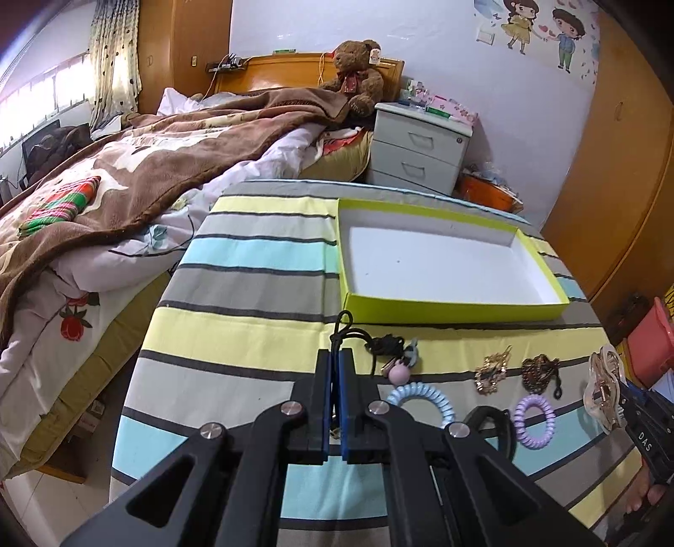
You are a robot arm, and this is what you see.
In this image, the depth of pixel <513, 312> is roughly 0.208m.
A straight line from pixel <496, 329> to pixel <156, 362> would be 0.305m long.
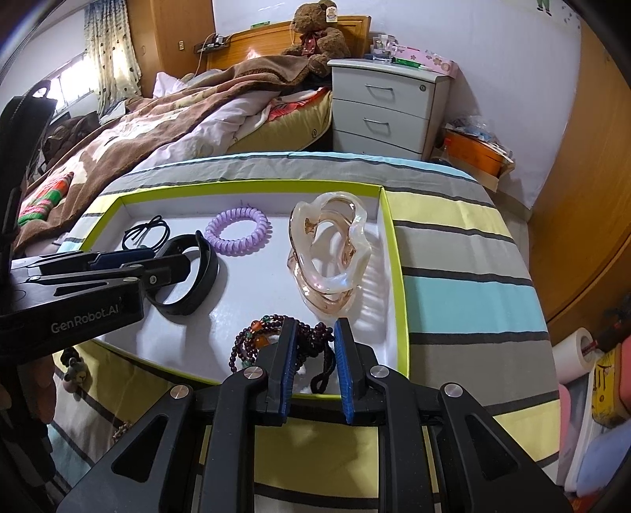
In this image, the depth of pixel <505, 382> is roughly 0.108m.
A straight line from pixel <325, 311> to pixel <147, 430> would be 0.108m long.
